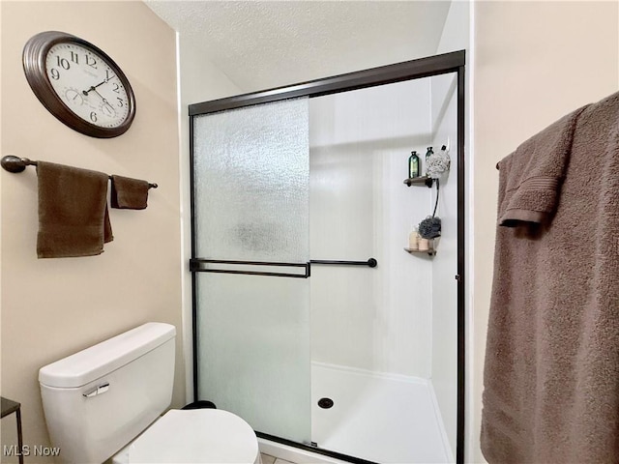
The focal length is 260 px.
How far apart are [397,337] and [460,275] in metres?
1.12

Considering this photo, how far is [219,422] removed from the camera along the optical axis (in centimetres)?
104

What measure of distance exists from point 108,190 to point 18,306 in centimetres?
52

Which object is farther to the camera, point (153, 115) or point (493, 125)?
point (153, 115)

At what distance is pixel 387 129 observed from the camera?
201 cm

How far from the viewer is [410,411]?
1.71 meters

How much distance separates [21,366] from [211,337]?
822 mm

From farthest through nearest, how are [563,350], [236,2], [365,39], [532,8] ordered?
[365,39]
[236,2]
[532,8]
[563,350]

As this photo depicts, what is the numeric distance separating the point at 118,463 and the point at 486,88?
1902 millimetres

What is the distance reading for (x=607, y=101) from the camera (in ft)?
1.15

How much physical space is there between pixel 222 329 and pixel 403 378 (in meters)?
1.46

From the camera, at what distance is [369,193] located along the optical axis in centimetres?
205

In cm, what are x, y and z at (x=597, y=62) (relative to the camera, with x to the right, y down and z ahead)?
(52, -31, 47)

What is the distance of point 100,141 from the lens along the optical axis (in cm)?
111

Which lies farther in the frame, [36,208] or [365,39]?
[365,39]

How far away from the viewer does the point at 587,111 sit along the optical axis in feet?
1.22

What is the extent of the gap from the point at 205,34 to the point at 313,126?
3.15 ft

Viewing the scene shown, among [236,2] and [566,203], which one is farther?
[236,2]

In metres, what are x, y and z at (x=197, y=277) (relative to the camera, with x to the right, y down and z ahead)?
(-0.69, 0.28, 1.59)

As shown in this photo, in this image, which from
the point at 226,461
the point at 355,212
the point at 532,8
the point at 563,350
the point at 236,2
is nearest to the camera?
the point at 563,350

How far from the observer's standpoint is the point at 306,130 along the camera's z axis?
1.33 meters

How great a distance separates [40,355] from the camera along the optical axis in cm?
92

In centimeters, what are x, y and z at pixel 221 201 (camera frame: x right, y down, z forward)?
(-52, -18, 152)
